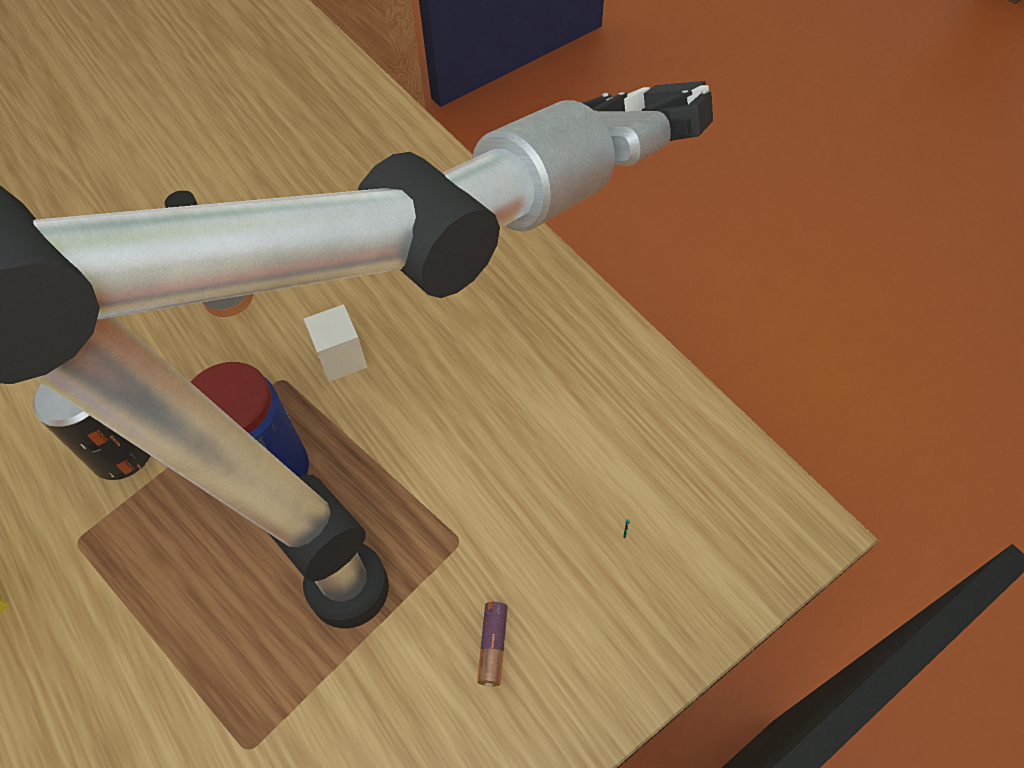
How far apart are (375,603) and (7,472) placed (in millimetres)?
429

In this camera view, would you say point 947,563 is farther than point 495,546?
Yes

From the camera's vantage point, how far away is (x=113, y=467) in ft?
2.682

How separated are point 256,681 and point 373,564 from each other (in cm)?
14.4

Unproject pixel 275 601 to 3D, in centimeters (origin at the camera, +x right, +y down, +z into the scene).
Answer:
(-22.3, 20.5, 77.2)

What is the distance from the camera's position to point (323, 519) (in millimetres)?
610

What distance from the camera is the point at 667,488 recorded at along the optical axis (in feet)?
2.706

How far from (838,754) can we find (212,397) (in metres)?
1.120

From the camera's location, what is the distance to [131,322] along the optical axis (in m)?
0.951

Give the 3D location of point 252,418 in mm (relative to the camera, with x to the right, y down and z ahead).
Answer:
(-224, 30, 707)

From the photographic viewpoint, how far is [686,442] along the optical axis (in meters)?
0.852

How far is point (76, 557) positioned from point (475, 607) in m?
0.395

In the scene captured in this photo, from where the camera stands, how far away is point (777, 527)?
80.0cm

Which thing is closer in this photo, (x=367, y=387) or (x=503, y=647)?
(x=503, y=647)

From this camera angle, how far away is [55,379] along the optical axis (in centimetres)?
35.6

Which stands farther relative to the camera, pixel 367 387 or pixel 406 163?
pixel 367 387

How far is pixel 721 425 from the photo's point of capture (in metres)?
0.862
